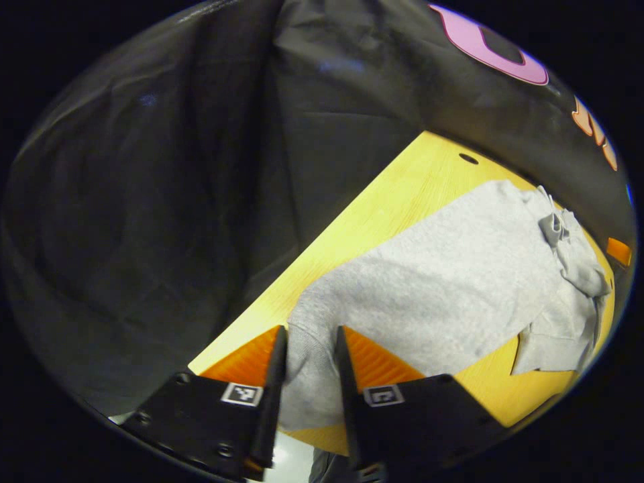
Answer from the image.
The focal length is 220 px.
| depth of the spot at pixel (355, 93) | 42.6 cm |
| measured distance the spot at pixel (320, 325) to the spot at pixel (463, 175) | 41.0 cm |
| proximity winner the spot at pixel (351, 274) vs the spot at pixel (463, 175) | The spot at pixel (351, 274) |
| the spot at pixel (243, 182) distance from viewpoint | 49.1 cm |
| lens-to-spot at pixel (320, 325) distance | 13.3 cm |
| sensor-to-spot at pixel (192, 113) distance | 24.9 cm |
